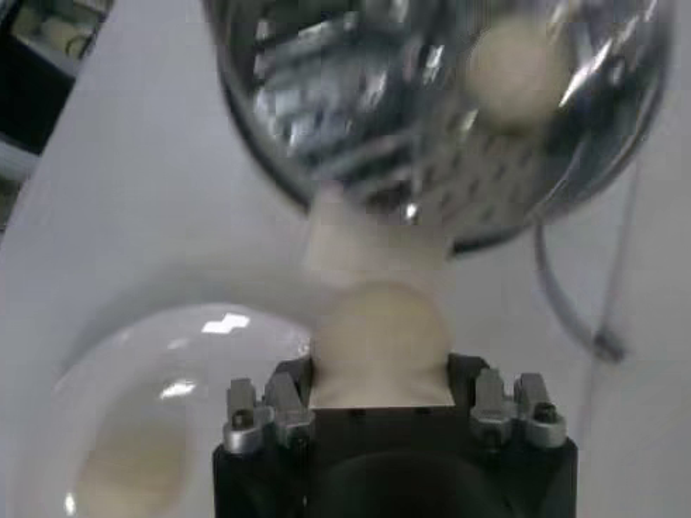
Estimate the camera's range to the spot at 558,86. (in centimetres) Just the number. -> 32.3
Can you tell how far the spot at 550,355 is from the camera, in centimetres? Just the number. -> 47.8
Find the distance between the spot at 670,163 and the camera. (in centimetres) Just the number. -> 52.9
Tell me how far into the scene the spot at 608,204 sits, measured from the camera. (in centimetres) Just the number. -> 51.2
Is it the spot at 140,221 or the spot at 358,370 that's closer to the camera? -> spot at 358,370
